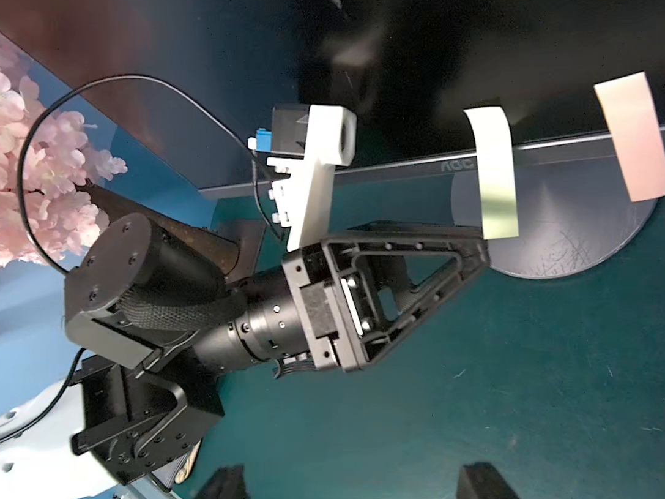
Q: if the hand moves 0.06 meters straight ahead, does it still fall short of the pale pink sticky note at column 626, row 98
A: yes
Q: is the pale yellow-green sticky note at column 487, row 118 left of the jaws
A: no
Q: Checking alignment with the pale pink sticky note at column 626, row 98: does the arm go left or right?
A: Right, as far as I can tell.
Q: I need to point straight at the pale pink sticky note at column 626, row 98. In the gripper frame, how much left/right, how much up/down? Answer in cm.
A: Move 13.0 centimeters to the right and 6.6 centimeters up.
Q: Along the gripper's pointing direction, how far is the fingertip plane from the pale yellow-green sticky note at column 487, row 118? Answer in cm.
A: About 17.8 centimeters.
